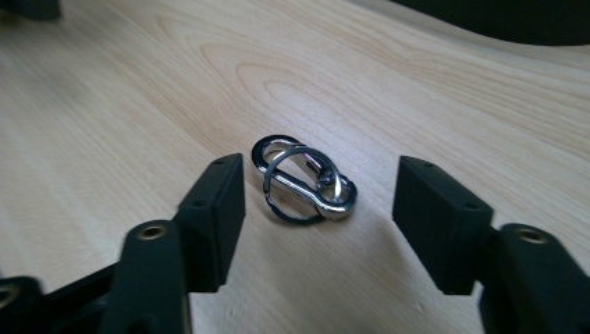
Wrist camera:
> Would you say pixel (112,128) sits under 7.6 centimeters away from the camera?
No.
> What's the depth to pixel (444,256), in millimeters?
71 millimeters, roughly.
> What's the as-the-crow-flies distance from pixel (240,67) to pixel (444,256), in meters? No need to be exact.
About 0.14 meters.
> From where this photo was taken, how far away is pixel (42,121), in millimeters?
158 millimeters from the camera.
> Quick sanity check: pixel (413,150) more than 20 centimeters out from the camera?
No.
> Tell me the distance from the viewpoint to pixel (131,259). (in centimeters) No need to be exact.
Looks like 6 centimeters.
